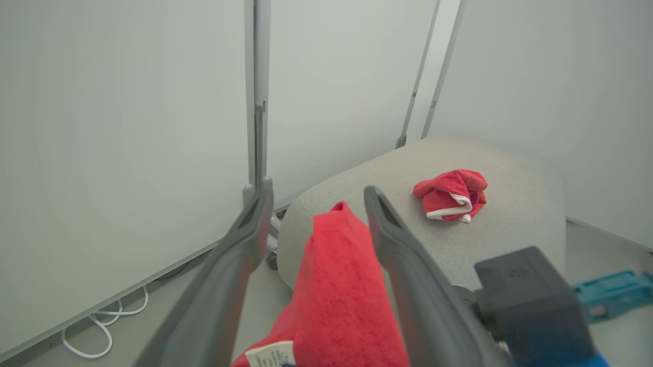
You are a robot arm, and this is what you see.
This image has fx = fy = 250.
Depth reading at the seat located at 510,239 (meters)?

0.497

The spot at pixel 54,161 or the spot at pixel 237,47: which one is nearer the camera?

spot at pixel 54,161

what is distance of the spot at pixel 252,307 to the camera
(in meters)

0.703

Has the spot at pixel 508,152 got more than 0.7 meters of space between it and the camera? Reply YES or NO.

YES

